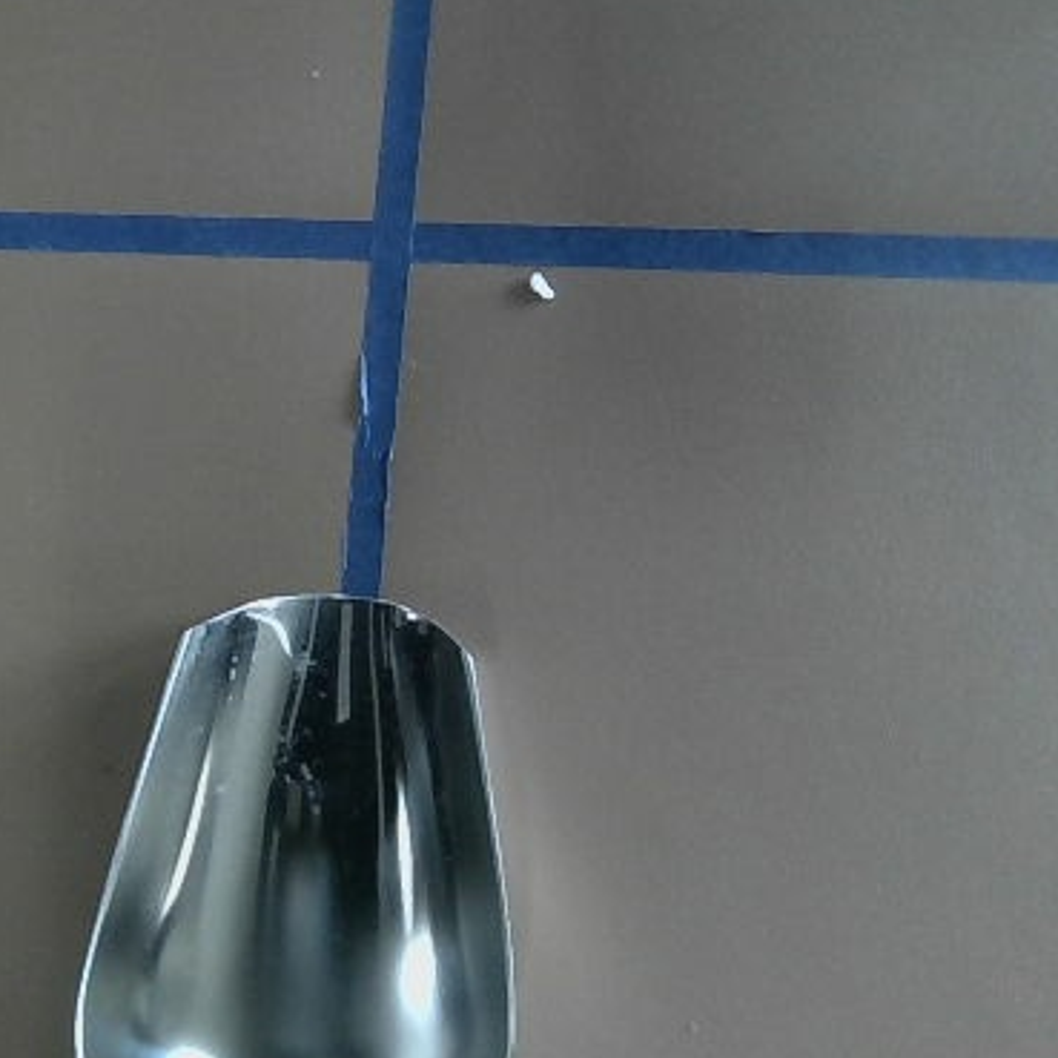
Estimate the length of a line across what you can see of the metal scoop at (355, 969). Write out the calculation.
Actual size ≈ 9.6 cm
Edges: (84, 969), (508, 969)
Size in pixels = 508 − 84 = 424 px
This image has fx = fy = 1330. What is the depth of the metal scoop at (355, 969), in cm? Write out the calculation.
Depth = focal length × actual size ÷ size in pixels = 1330 × 9.6 ÷ 424 = 30.1 cm
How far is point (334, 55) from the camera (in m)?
0.334
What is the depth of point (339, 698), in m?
0.317
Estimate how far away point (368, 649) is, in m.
0.319
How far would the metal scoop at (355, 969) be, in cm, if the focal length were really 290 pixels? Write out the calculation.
Depth = focal length × actual size ÷ size in pixels = 290 × 9.6 ÷ 424 = 6.6 cm
